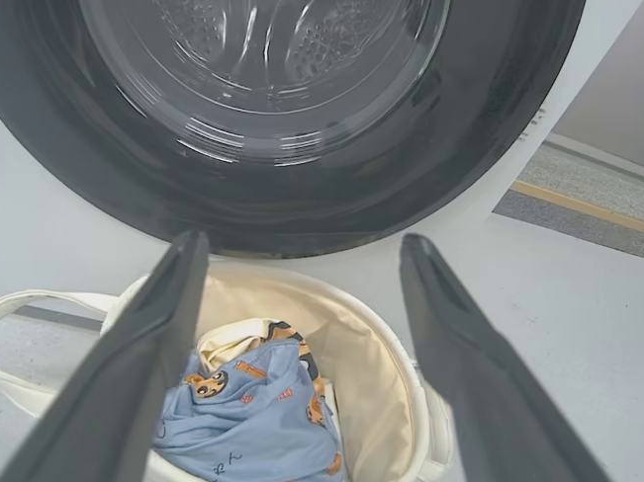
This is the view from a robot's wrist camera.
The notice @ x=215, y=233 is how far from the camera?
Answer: There isn't a notice in this view.
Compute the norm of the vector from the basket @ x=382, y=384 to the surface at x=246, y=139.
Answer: approx 11.4 in
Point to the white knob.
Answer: I can't answer that: there isn't a white knob in the photo.
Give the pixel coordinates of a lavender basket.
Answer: I can't answer that: there isn't a lavender basket in the photo.
